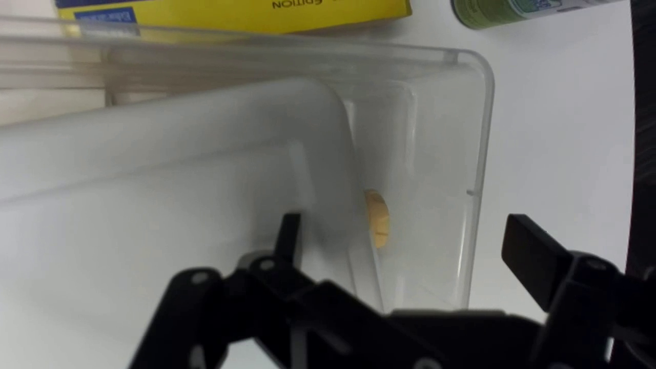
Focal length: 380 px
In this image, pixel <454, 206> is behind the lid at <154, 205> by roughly 60mm.
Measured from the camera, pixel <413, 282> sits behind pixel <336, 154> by 93mm.
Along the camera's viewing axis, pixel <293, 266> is 116mm out.
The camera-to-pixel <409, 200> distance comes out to 245mm.
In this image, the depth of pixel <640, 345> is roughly 113mm.
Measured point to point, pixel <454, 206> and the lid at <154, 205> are 145mm apart.
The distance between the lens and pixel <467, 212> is 192mm.
